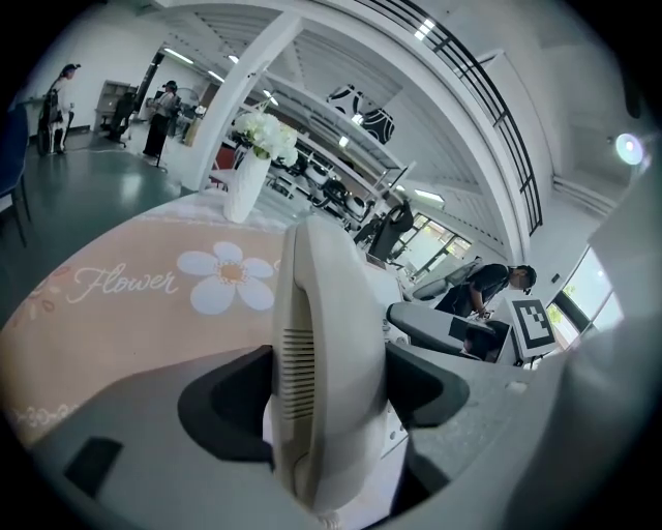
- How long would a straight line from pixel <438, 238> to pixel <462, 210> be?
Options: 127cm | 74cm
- 127cm
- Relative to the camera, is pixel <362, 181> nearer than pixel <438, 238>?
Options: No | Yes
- Yes
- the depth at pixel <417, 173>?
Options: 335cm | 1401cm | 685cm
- 335cm
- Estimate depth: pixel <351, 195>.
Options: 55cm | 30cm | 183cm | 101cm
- 183cm
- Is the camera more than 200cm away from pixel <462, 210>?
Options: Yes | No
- Yes
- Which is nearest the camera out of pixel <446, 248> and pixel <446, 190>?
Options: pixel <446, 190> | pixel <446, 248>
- pixel <446, 190>
